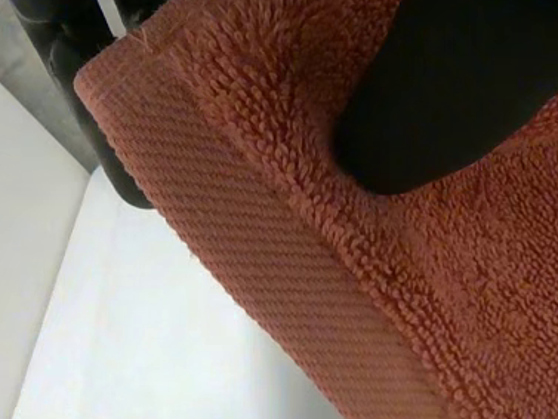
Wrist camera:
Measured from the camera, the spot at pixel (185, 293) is 33.5 centimeters away.
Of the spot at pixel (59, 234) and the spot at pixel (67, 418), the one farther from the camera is the spot at pixel (59, 234).
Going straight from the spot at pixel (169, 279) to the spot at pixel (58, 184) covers 29.8 centimeters.
